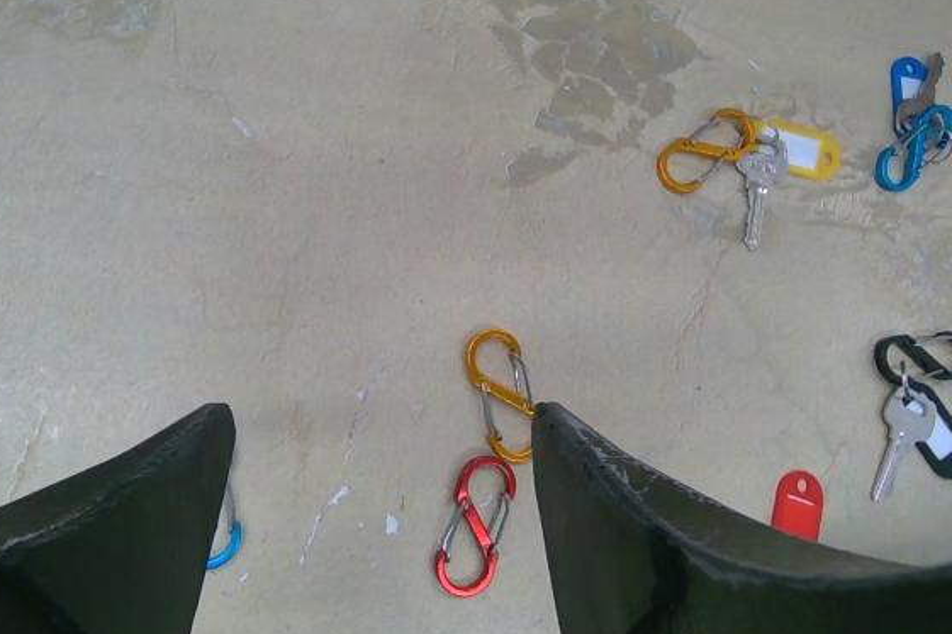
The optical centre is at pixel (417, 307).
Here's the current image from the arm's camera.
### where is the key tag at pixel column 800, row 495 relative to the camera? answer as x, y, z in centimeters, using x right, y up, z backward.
(16.2, -8.0, -27.6)

